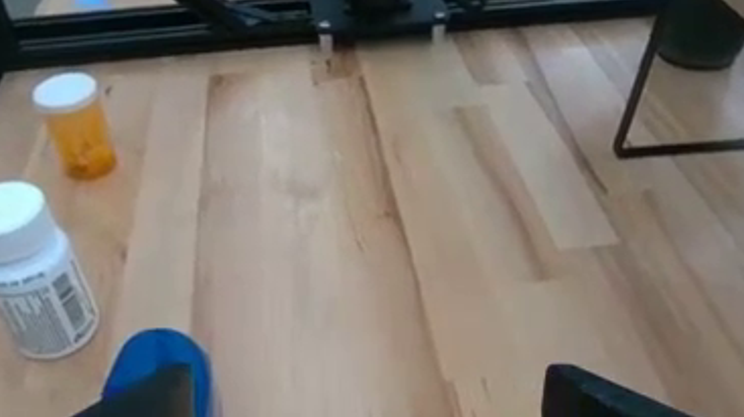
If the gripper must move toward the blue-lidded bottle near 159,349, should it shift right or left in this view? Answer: Left
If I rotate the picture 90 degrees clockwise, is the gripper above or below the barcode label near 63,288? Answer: Below
